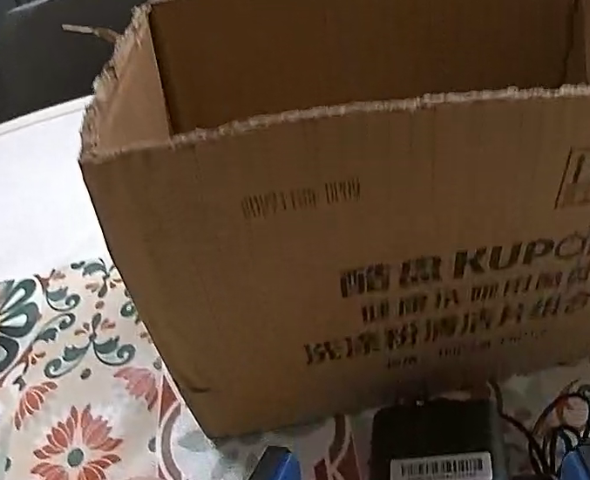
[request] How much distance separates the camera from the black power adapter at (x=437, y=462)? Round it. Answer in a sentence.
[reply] The distance between the lens and the black power adapter at (x=437, y=462) is 18 cm.
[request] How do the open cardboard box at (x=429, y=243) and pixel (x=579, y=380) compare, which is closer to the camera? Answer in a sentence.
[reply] Comparing how far the open cardboard box at (x=429, y=243) and pixel (x=579, y=380) are from the camera, the nearer is the open cardboard box at (x=429, y=243).
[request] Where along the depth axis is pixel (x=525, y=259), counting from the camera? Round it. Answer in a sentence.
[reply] Pixel (x=525, y=259) has a depth from the camera of 17 cm.
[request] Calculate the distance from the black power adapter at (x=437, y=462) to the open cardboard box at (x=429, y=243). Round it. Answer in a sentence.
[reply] Taking depth into account, the black power adapter at (x=437, y=462) and the open cardboard box at (x=429, y=243) are 8 cm apart.
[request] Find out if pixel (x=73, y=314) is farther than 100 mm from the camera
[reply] Yes.
